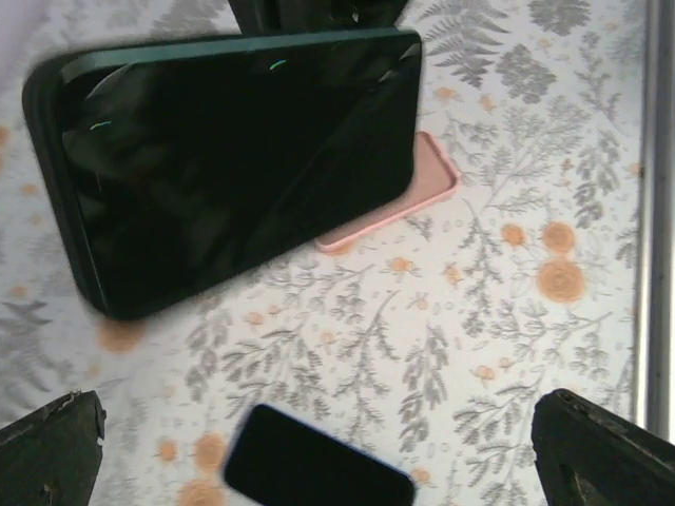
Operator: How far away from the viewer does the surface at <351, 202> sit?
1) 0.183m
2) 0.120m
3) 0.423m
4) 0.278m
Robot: 1
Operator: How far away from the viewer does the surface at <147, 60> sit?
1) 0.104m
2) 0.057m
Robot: 1
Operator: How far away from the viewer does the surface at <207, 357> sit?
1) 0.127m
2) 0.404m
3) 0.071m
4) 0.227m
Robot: 2
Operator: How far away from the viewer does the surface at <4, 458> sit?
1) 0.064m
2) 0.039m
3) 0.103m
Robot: 1
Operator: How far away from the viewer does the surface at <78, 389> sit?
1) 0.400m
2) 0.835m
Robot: 1
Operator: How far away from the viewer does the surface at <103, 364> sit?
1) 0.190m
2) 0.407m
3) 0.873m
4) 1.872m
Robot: 2
